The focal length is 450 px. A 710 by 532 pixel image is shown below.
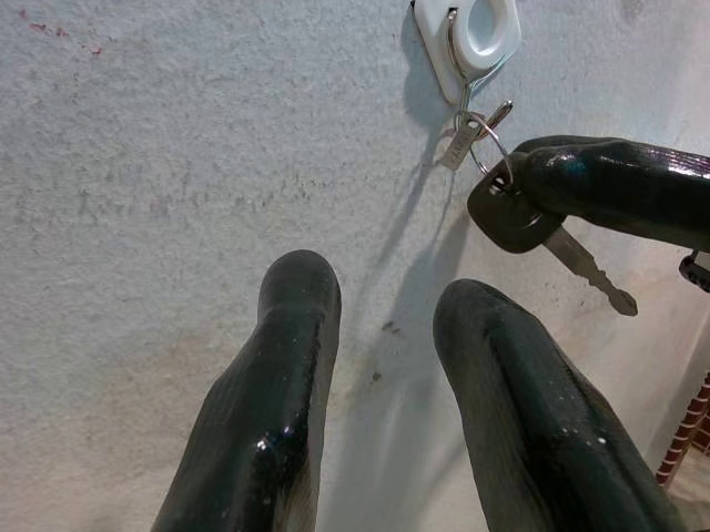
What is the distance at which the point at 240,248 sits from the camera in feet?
0.480

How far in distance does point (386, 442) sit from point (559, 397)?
20.8cm

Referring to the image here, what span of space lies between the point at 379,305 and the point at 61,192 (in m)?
0.129

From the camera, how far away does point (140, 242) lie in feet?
0.414

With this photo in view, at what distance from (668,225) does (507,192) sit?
0.050 m

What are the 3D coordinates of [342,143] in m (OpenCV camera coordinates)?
(-0.005, -0.040, 0.152)

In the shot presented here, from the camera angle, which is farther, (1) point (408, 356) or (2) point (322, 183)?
(1) point (408, 356)

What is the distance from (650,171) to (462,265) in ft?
0.327

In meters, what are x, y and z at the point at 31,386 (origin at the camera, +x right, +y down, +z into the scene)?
(-0.092, 0.035, 0.125)

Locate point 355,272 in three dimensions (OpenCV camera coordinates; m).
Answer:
(-0.001, 0.004, 0.183)

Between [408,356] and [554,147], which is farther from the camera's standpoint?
[408,356]

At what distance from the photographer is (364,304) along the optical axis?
7.66 inches

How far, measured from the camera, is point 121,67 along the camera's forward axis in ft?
0.343

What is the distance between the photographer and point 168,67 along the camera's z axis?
110 mm

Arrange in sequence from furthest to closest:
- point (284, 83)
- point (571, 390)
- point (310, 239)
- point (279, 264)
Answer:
point (310, 239) > point (284, 83) > point (279, 264) > point (571, 390)

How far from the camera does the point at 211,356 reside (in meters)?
0.157

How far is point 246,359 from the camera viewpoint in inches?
2.61

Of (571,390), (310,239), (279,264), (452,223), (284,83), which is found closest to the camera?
(571,390)

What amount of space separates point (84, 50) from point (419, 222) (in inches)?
5.17

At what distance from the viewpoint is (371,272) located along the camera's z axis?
0.189m

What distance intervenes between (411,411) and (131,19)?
22.1 centimetres

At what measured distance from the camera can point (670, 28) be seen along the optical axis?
0.245m
